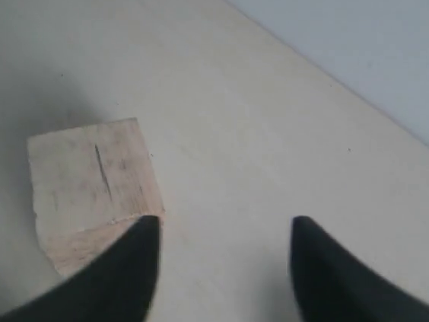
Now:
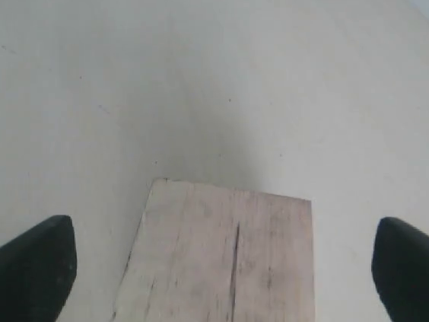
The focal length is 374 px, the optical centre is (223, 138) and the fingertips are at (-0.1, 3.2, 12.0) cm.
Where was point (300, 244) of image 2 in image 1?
[135, 141]
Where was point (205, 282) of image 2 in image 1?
[86, 180]
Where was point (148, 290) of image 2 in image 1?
[52, 196]
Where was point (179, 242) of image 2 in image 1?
[61, 166]
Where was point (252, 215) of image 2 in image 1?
[102, 136]
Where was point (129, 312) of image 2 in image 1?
[45, 210]
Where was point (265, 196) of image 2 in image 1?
[106, 124]
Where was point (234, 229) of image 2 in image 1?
[94, 148]
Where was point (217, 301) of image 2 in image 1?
[96, 186]
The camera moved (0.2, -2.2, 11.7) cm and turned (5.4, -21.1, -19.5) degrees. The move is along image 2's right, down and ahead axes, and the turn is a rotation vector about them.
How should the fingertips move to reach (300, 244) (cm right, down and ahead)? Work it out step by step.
In image 1: (135, 141)
Lens distortion: small
With the camera's turn undone = (135, 141) rotated by (-5.4, 21.1, 19.5) degrees = (270, 170)
Shift in y = 170 - 244 = -74 px
Pixels from centre = 170 - 138 = 32 px
Depth = (focal length × move down - pixels from centre × move ahead) / shift = (374 × (-2.2) - 32 × 11.7) / (-74) = (-822.8 - 374.4) / (-74) = -1197.2 / (-74) = 16.2 cm
Right of the camera = (x - centre x) × depth / focal length = (300 - 223) × 16.2 / 374 = 3.3 cm
Down from the camera = (y - centre y) × depth / focal length = (244 - 138) × 16.2 / 374 = 4.6 cm
From the fingertips = (right, down, depth) - fingertips = (3.3, 4.6, 16.2) - (-0.1, 3.2, 12.0) = (3.4, 1.4, 4.2) cm
If I closed now, would that point be between the fingertips? no
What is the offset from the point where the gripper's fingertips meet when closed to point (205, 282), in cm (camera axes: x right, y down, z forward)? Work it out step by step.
In image 1: (86, 180)
Lens distortion: small
With the camera's turn undone = (86, 180) rotated by (-5.4, 21.1, 19.5) degrees = (215, 189)
Shift in y = 189 - 282 = -93 px
Pixels from centre = 189 - 138 = 51 px
Depth = (focal length × move down - pixels from centre × move ahead) / shift = (374 × (-2.2) - 51 × 11.7) / (-93) = (-822.8 - 596.7) / (-93) = -1419.5 / (-93) = 15.3 cm
Right of the camera = (x - centre x) × depth / focal length = (205 - 223) × 15.3 / 374 = -0.7 cm
Down from the camera = (y - centre y) × depth / focal length = (282 - 138) × 15.3 / 374 = 5.9 cm
From the fingertips = (right, down, depth) - fingertips = (-0.7, 5.9, 15.3) - (-0.1, 3.2, 12.0) = (-0.6, 2.7, 3.3) cm
If I closed now, would that point be between the fingertips? no
